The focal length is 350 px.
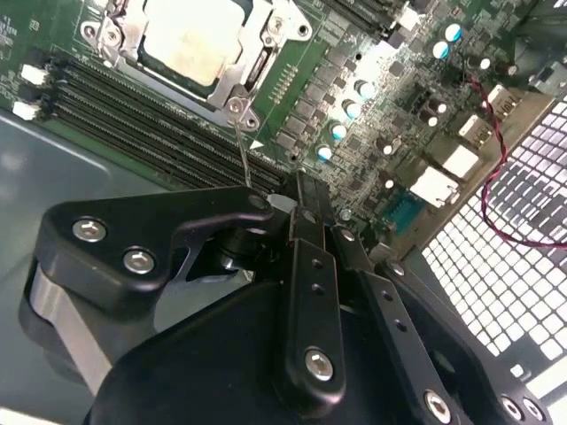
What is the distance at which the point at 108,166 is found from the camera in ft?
0.694

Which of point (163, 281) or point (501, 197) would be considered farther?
point (501, 197)

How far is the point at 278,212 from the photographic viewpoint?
0.123m

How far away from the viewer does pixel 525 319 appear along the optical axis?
13.3 centimetres

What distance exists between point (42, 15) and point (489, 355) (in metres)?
0.241

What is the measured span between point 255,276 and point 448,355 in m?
0.059

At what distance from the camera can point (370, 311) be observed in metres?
0.086

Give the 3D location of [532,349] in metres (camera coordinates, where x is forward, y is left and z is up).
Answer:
(0.126, -0.091, -0.050)

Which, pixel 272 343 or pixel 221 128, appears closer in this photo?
pixel 272 343

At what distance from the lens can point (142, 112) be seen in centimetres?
20.0

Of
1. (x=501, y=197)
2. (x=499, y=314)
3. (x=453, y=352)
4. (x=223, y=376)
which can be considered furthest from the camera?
(x=501, y=197)

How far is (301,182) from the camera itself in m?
0.151

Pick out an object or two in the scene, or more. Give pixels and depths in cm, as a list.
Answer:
- green motherboard (372, 132): 20.9 cm
- pale silver-grey square cpu (190, 40): 17.7 cm

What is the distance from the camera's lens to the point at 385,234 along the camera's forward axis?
238 millimetres

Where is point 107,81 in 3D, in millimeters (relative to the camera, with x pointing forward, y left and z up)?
(191, 96, 71)

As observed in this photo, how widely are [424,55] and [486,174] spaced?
0.073 metres

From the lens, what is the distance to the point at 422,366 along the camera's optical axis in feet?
0.239

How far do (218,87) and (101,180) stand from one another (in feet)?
0.294
